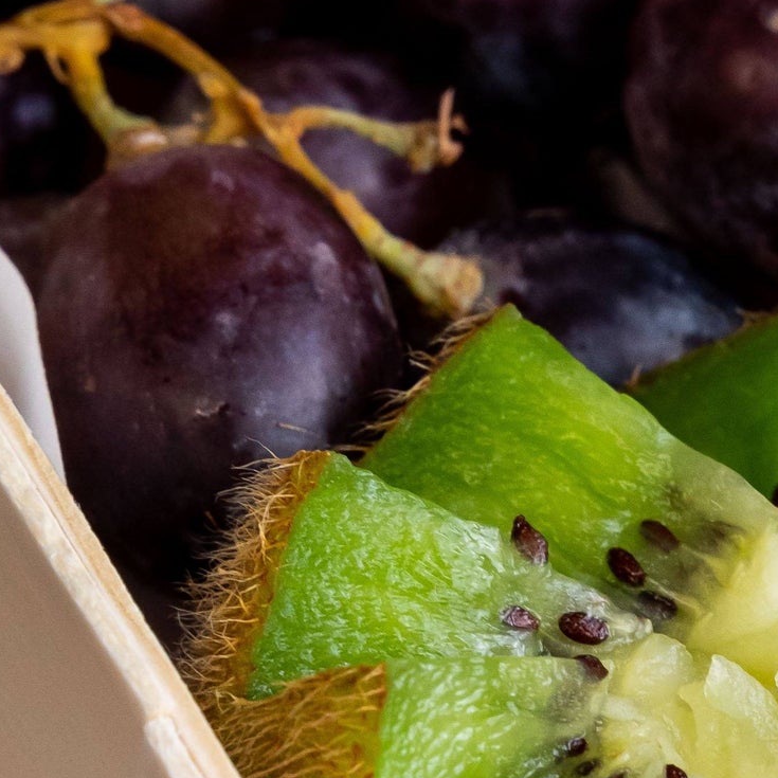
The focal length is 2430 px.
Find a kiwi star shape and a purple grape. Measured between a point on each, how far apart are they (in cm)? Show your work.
Kiwi star shape: pixel (681, 701), depth ~ 11.3 cm
Purple grape: pixel (202, 339), depth ~ 11.8 cm
Gap in the image plane ~ 2.9 cm
Depth gap = 11.8 - 11.3 = 0.5 cm
Total distance = sqrt(gap in the image plane**2 + depth gap**2) = sqrt(2.9**2 + 0.5**2) = 2.9 cm
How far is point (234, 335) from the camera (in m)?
0.119
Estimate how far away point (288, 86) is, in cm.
13.6
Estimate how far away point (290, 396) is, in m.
0.120
